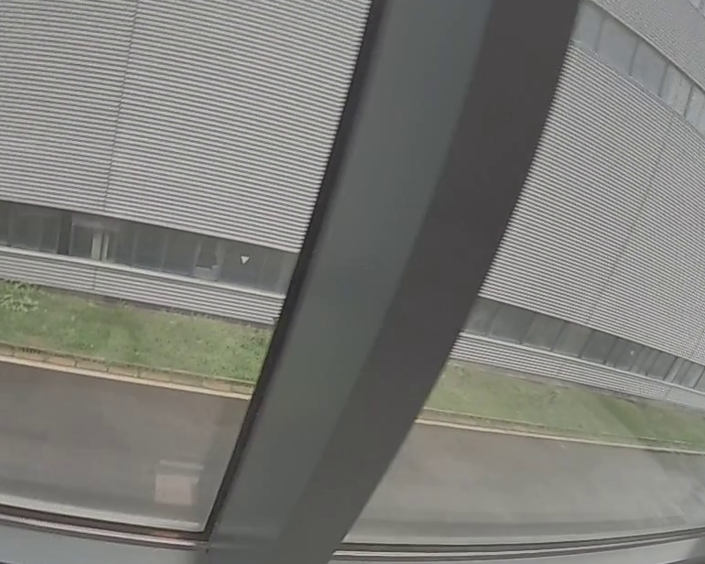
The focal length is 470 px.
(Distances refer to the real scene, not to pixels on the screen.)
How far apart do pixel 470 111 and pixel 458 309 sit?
0.421ft

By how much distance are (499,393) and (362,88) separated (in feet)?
1.371

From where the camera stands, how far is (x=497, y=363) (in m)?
0.611

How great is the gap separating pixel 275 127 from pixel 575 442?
0.658m

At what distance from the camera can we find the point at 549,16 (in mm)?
286

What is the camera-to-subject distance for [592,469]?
2.654 ft

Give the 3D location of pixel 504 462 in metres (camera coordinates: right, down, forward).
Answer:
(0.238, 0.258, 0.710)

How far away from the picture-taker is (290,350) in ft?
1.490

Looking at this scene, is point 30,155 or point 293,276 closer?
point 30,155

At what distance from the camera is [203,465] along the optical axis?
0.535m

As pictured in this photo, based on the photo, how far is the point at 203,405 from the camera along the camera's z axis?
50.4 cm

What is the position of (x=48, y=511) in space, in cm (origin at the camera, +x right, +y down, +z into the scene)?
(-37.6, 29.8, 48.2)

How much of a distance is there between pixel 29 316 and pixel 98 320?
2.84 inches

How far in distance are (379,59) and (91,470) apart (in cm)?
53.6

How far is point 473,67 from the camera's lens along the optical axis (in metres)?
0.281

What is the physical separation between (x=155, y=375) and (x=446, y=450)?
0.407 meters

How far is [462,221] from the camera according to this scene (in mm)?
317

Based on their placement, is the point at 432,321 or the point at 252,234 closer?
the point at 432,321

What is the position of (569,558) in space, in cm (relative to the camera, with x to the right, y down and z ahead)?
(46.5, 51.2, 87.1)

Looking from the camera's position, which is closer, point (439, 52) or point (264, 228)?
point (439, 52)

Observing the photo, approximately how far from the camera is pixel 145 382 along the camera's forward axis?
468 mm
